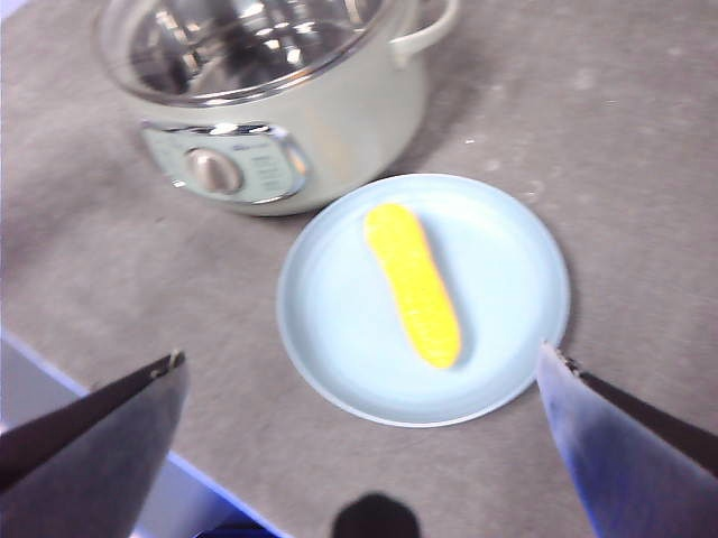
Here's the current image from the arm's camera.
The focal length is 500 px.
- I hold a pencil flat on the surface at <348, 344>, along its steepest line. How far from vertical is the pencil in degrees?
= 88
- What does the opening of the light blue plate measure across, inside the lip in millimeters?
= 191
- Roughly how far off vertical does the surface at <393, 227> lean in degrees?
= 87
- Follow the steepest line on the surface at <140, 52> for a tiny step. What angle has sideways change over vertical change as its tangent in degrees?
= 22
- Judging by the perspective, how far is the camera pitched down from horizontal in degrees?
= 57
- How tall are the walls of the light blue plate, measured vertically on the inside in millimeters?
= 19
